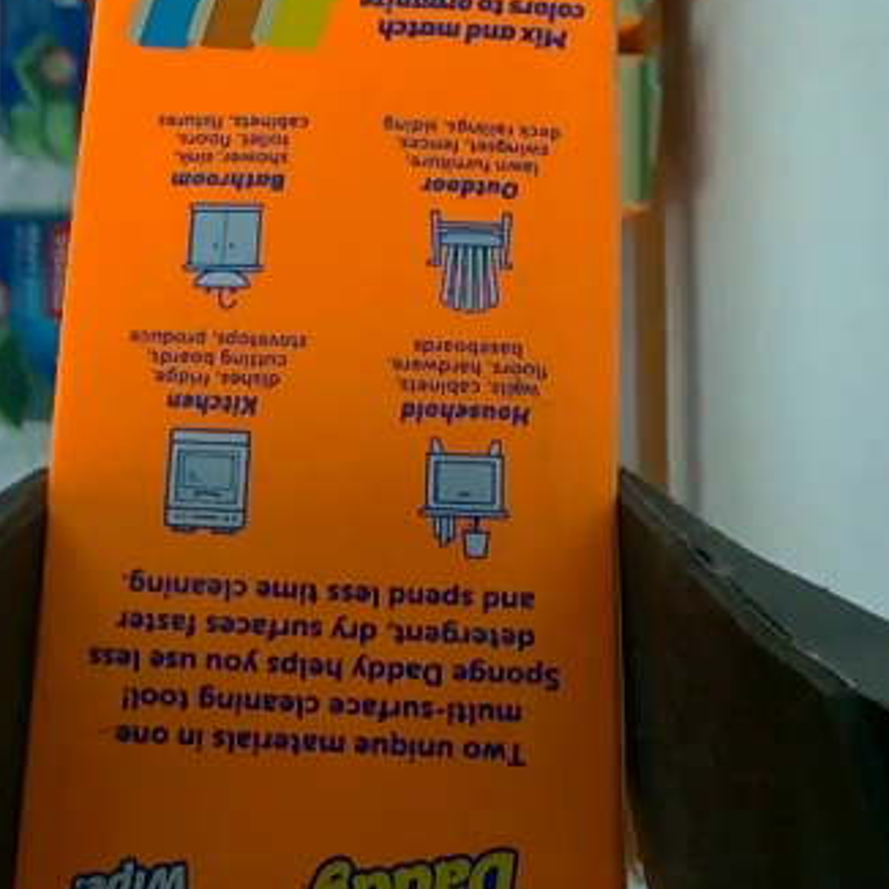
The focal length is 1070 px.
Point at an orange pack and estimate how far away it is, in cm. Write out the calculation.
Pixel: (325, 759)
Endpoints: (58, 419), (614, 419)
Size in pixels = 614 - 58 = 556 px
True size ≈ 6.3 cm
Distance from the camera = focal length * true size / size in pixels = 1070 * 6.3 / 556 = 12.1 cm
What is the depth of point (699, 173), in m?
0.48
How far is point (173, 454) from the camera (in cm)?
11.9
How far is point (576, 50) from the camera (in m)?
0.13
